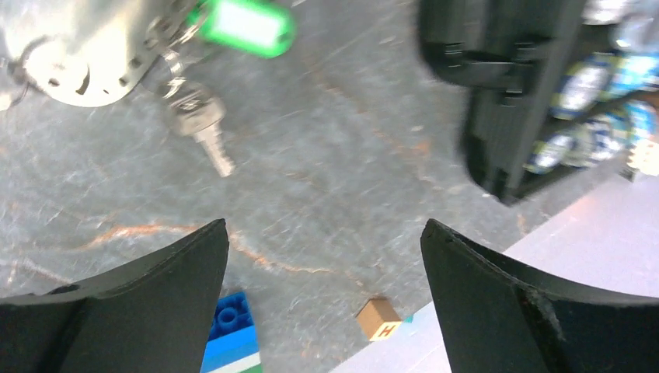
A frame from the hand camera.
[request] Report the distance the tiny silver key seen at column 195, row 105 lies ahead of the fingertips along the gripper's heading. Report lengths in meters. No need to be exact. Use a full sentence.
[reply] To be level with the tiny silver key seen at column 195, row 105, the gripper must still advance 0.05 meters.
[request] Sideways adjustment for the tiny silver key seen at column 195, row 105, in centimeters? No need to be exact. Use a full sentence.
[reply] Lining my fingers up with the tiny silver key seen at column 195, row 105 takes a sideways move of 6 centimeters to the left.
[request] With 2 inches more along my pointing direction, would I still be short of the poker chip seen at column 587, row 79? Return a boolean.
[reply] True
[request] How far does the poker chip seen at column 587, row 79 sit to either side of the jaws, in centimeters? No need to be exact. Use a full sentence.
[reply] Measured left/right from the fingertips, the poker chip seen at column 587, row 79 sits 16 centimeters to the right.
